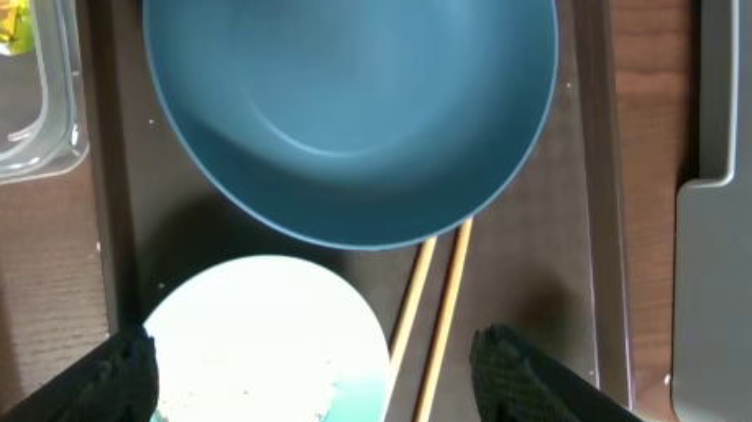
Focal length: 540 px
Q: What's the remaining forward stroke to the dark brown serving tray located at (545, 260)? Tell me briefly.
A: About 19.9 cm along the axis.
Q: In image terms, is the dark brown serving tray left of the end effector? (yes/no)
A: No
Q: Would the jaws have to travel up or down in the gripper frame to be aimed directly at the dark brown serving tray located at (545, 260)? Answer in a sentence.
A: It's down.
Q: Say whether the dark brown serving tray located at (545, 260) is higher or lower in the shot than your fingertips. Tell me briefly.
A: The dark brown serving tray located at (545, 260) is higher in the shot.
